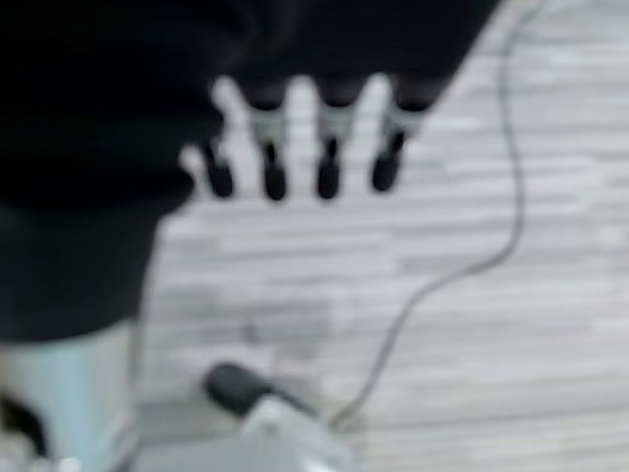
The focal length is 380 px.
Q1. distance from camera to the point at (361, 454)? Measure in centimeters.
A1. 52.4

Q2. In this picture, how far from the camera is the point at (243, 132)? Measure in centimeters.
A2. 81.2

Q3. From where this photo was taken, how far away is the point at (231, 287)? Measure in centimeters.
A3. 64.2

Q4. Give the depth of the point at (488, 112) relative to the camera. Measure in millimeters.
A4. 845

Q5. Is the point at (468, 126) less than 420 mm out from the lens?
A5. No

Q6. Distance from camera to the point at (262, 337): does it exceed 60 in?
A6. No

